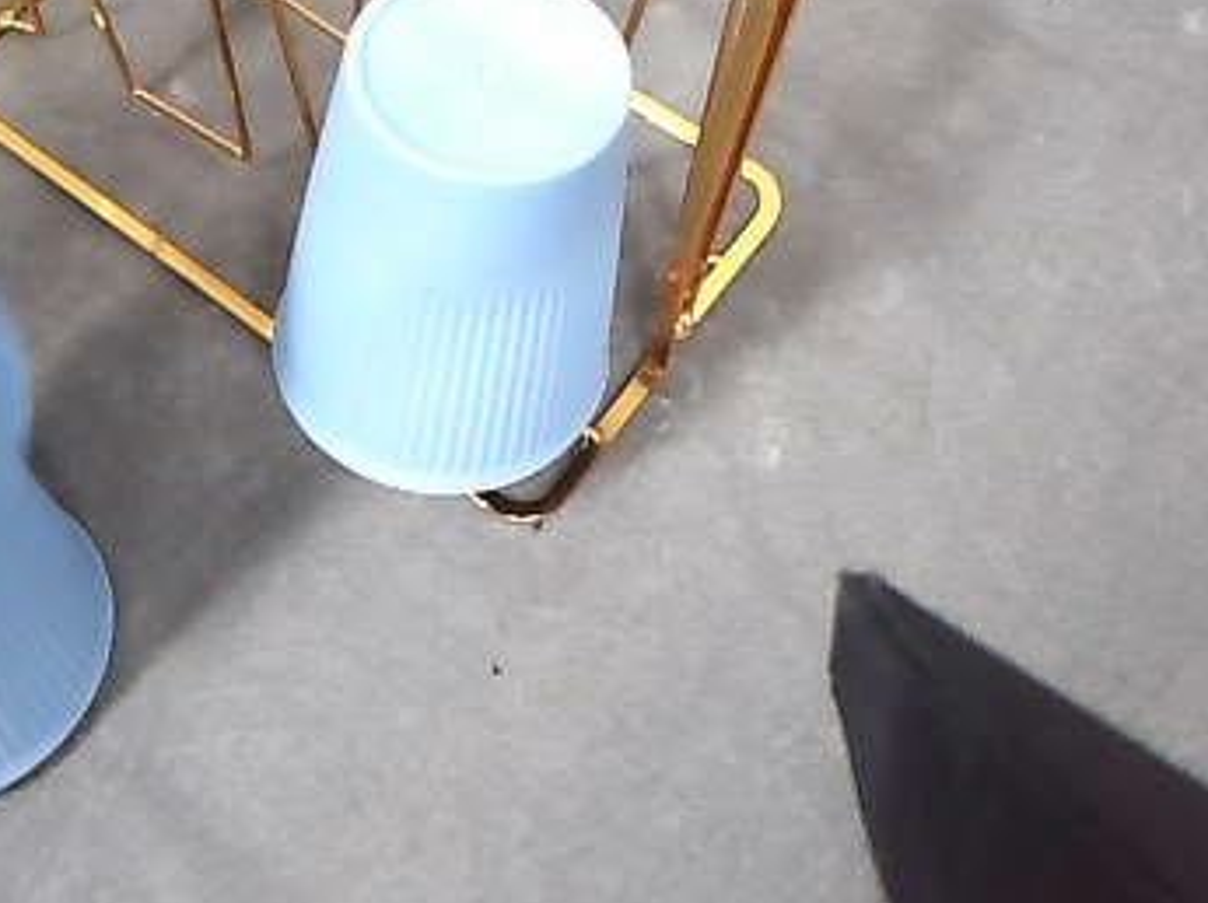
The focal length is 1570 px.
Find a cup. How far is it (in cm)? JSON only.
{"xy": [446, 313], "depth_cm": 31.2}
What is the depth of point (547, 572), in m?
0.404
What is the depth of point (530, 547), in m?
0.407
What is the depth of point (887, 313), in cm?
43.6
